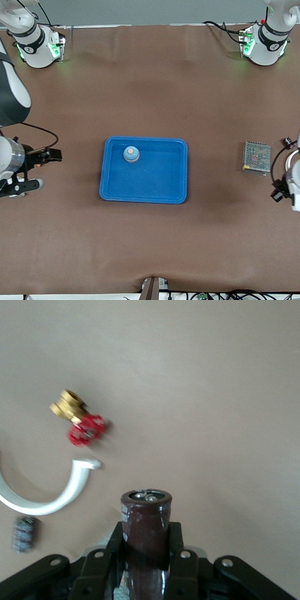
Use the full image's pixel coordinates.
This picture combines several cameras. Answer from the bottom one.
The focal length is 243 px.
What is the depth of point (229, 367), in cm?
30.3
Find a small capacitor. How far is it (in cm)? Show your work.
Location: (24, 533)
Opposite edges: (20, 552), (27, 516)
Size in the image = √((27 − 20)² + (552 − 516)²) = 37 px
Actual size ≈ 5.4 cm
Depth = focal length × actual size / size in the image = 243 × 5.4 / 37 = 35.5 cm
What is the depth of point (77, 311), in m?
0.324
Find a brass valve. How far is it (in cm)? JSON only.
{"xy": [79, 417], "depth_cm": 31.8}
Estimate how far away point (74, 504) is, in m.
0.365
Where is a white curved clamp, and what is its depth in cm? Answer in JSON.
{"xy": [30, 507], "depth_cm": 36.0}
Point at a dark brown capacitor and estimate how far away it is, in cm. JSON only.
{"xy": [147, 519], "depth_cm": 13.2}
